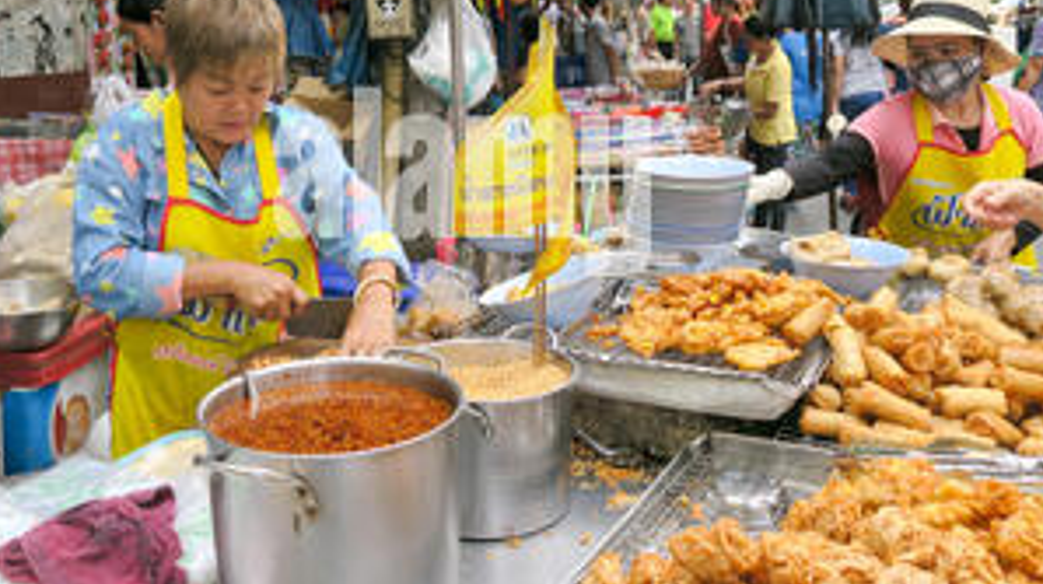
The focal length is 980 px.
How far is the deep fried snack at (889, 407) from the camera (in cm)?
207.2
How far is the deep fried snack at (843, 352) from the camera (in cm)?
220.0
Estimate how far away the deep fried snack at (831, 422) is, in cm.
203.9
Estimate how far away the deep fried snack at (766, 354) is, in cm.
207.8
